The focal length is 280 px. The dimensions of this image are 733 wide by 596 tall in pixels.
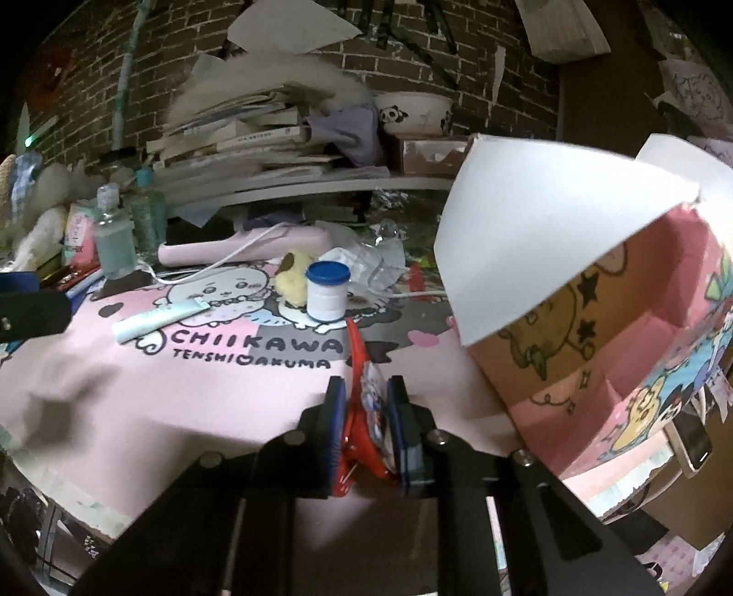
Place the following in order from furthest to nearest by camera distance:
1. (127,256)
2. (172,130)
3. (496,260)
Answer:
1. (172,130)
2. (127,256)
3. (496,260)

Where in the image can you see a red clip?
[354, 358]

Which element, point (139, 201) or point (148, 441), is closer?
point (148, 441)

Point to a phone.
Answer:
[691,440]

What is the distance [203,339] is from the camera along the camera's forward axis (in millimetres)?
168

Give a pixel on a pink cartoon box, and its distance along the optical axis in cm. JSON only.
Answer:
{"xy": [596, 366], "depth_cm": 7.9}

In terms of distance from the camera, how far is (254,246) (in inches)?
10.36

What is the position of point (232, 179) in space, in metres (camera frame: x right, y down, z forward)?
(-0.156, -0.153, 0.274)

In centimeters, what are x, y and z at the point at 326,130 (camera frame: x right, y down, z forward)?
(-5.1, -22.7, 30.0)

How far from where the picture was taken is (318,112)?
1.246 feet

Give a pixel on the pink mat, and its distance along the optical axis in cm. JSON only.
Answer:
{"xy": [207, 399], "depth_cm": 12.8}

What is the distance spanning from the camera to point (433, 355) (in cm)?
17.9

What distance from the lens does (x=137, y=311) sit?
0.181 meters

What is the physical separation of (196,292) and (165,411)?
133 mm

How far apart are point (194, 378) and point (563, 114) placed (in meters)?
0.922

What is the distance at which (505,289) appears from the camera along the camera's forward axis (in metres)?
0.065

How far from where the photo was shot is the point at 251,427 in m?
0.119

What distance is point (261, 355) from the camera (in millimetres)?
163

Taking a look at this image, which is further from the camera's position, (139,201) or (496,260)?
(139,201)

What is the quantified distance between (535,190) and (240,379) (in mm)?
163

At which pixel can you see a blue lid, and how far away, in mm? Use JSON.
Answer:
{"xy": [328, 271], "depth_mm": 191}

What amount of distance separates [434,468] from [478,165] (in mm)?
135
